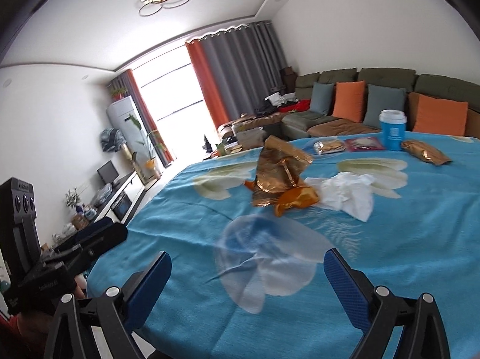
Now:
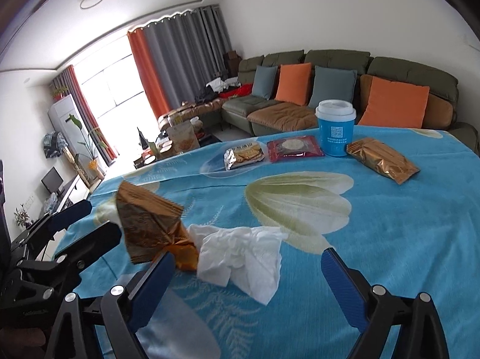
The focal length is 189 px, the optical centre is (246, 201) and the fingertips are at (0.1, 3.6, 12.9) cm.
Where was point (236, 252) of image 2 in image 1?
[345, 189]
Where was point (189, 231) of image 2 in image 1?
[306, 181]
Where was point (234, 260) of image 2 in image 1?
[344, 194]
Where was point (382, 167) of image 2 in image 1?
[425, 155]
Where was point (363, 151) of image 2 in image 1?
[412, 146]
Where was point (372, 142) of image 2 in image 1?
[418, 141]
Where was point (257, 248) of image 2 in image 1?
[359, 186]
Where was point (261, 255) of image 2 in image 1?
[362, 190]
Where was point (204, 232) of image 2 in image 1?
[318, 181]
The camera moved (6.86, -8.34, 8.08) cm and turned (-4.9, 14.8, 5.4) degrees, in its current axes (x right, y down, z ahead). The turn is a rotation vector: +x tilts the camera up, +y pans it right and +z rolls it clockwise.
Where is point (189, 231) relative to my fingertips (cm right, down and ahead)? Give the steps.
Same point in image 1: (306, 181)
Lens distortion: small
With the camera's turn undone = (306, 181) rotated by (4.9, -14.8, -5.4) degrees = (253, 163)
Shift in y = 163 - 231 = -68 px
Pixels from centre = 163 - 201 = -38 px
Depth = (focal length * move down - pixels from centre * move ahead) / shift = (189 * (-8.34) - (-38) * 8.08) / (-68) = (-1576.26 - (-307.04)) / (-68) = -1269.22 / (-68) = 18.7 cm
Right of the camera: about -5.9 cm
Down from the camera: about 3.1 cm
From the fingertips = (right, down, depth) - fingertips = (-5.9, 3.1, 18.7) - (0.1, 3.6, 12.9) = (-6.0, -0.5, 5.8) cm
Between the fingers? no
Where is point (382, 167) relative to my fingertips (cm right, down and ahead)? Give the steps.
Same point in image 1: (425, 155)
Lens distortion: too large to triangulate
Depth by eye: about 19.2 cm
Right of the camera: about 17.3 cm
Down from the camera: about -4.3 cm
From the fingertips = (right, down, depth) - fingertips = (17.3, -4.3, 19.2) - (0.1, 3.6, 12.9) = (17.2, -7.9, 6.3) cm
Between the fingers? no
